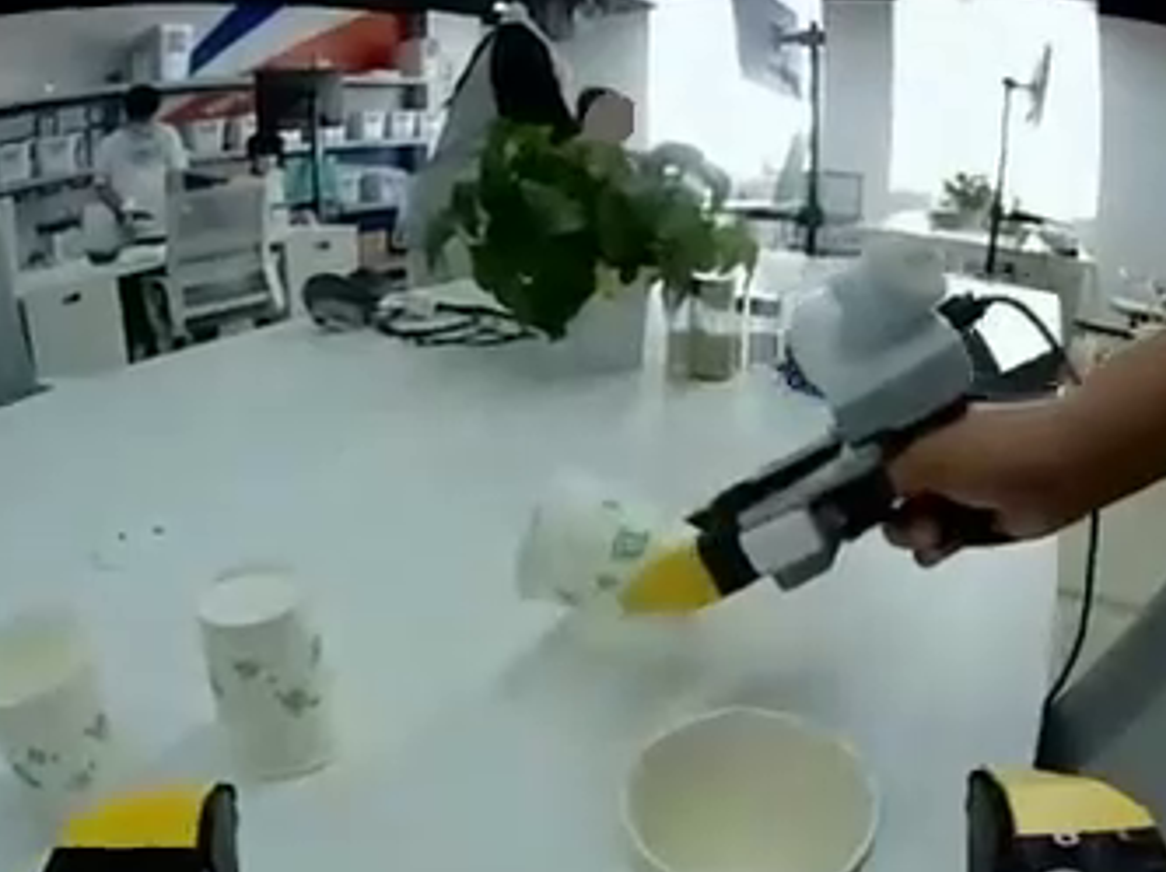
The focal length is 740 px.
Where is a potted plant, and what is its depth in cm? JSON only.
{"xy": [568, 229], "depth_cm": 78.7}
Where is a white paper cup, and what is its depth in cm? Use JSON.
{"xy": [747, 810], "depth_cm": 20.2}
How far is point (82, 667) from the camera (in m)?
0.251
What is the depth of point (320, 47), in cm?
553.4
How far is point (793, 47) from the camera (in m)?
2.161
